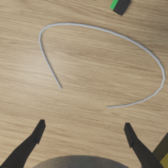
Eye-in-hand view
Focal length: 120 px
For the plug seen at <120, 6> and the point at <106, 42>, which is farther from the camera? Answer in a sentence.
Between the plug seen at <120, 6> and the point at <106, 42>, the one lying at greater depth is the point at <106, 42>.

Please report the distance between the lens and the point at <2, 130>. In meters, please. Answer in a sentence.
The point at <2, 130> lies at roughly 0.409 meters from the camera.

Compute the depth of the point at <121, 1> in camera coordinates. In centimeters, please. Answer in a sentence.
In this image, the depth of the point at <121, 1> is roughly 19.6 centimeters.

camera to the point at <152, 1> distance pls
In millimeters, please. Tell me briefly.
The point at <152, 1> sits 202 millimeters from the camera.

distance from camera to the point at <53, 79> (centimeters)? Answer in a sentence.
From where the picture was taken, the point at <53, 79> is about 29.2 centimeters away.

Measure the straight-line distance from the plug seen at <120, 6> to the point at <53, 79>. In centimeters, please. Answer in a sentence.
The distance separating the plug seen at <120, 6> and the point at <53, 79> is roughly 20.6 centimeters.

